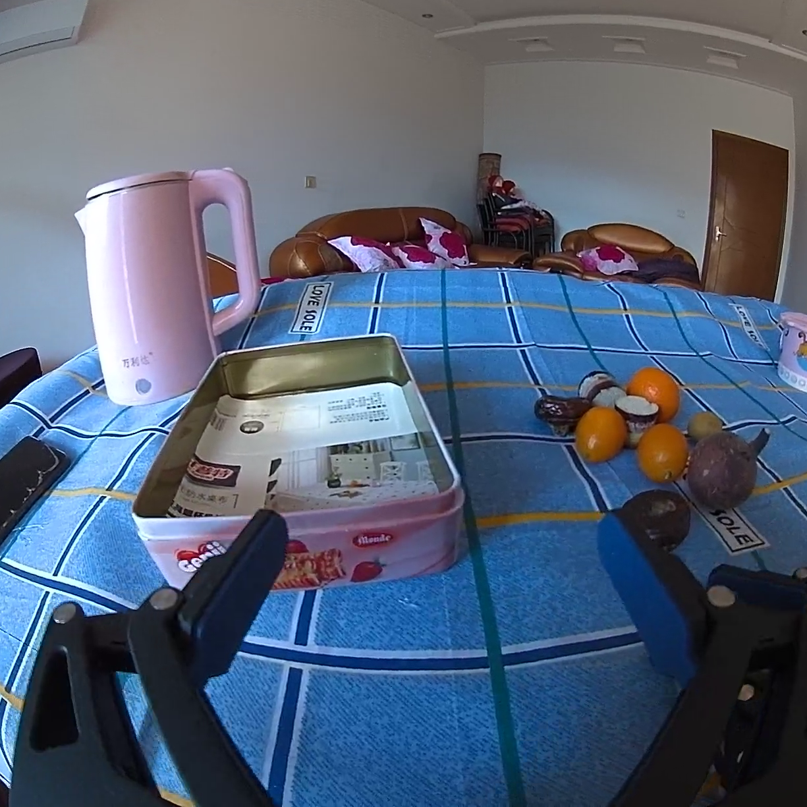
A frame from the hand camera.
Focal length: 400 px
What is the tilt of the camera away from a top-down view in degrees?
61
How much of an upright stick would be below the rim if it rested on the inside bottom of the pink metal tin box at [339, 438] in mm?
44
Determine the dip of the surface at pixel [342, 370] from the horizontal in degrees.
89
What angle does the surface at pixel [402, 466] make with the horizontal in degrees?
2
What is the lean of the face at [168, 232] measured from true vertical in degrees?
1
